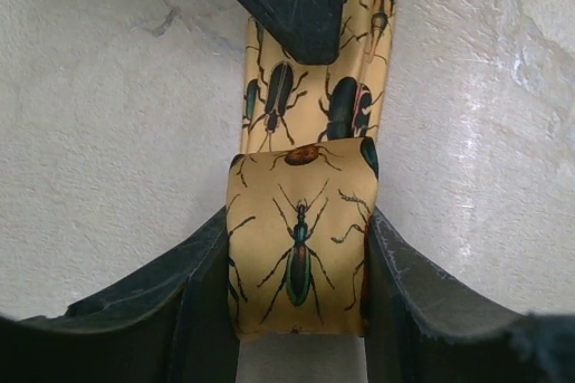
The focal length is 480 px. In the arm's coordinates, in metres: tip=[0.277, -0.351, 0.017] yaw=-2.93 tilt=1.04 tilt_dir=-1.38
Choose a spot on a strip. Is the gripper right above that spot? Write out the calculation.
Strip: pixel (304, 166)
Where the gripper would land: (305, 211)
Offset right in the image ≈ 0.000 m
Offset up in the image ≈ 0.011 m
Image right, in the arm's axes = (cos(yaw), sin(yaw)) = (cos(-2.93), sin(-2.93)) = (-0.978, -0.210)
Image up, in the arm's axes = (-sin(yaw), cos(yaw)) = (0.210, -0.978)
Move = offset right * image right + offset up * image up = 0.000 * (-0.978, -0.210) + 0.011 * (0.210, -0.978) = (0.002, -0.011) m
Target = tip + move = (0.277, -0.351) + (0.002, -0.011) = (0.279, -0.362) m
Length of the move = sqrt(0.002^2 + (-0.011)^2) = 0.011 m
Lined up (within 0.02 m)? 0.011 < 0.02, so yes
